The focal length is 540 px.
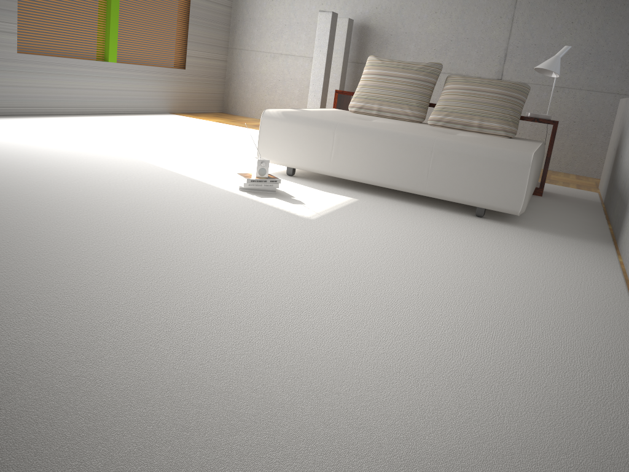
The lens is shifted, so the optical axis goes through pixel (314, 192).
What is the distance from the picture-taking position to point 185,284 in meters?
2.11

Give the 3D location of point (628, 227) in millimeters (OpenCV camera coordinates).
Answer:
(1921, 215, 3320)

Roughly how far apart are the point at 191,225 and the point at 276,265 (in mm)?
643

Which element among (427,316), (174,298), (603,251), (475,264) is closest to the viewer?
(174,298)

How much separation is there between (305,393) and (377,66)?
4486mm

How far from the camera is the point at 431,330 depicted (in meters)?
1.99

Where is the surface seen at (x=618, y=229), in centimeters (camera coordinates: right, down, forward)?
(211, 26, 377)

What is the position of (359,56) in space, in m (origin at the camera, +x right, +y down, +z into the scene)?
(0.68, -2.04, 8.18)

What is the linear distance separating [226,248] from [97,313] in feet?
2.79

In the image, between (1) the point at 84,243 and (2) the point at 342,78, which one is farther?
(2) the point at 342,78

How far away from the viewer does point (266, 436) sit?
1.30m

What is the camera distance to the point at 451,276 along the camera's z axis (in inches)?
102

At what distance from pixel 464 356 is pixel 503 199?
2.15m

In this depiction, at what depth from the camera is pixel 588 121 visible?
7000mm

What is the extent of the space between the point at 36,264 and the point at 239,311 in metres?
0.84

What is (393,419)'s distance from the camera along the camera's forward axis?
1429mm

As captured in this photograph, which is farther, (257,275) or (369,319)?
(257,275)

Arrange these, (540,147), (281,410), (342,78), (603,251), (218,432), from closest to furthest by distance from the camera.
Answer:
(218,432) < (281,410) < (603,251) < (540,147) < (342,78)

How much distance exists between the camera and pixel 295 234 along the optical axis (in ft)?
9.63

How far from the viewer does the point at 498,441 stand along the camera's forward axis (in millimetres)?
1395

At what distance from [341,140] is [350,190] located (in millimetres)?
401

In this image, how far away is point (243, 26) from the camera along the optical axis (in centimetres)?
895
